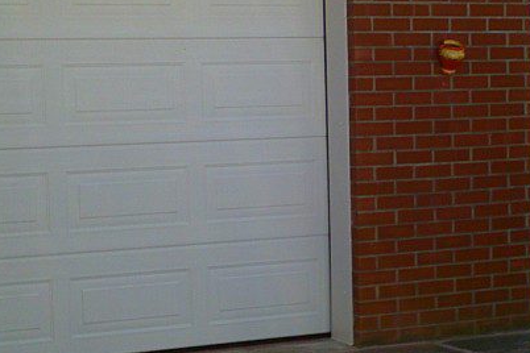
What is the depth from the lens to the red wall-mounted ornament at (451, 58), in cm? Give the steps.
Edges: (451, 38), (451, 74)
Actual span across the line of sight ≈ 21.4 cm
Apparent span = 74 - 38 = 36 px
Focal length ≈ 1340 px
Distance = focal length · actual span / apparent span = 1340 · 21.4 / 36 = 796.6 cm
